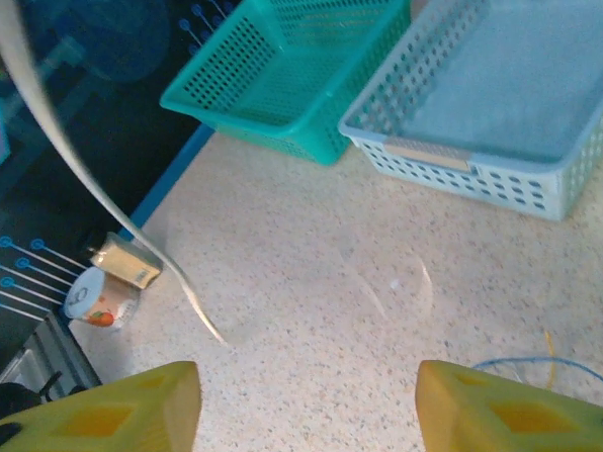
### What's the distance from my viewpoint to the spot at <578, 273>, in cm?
Estimated at 29.2 cm.

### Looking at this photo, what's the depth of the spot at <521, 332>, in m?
The spot at <521, 332> sits about 0.291 m away.

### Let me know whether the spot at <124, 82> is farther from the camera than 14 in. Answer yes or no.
yes

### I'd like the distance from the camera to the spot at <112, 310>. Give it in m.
0.523 m or so.

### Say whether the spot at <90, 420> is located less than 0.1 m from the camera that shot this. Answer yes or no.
yes

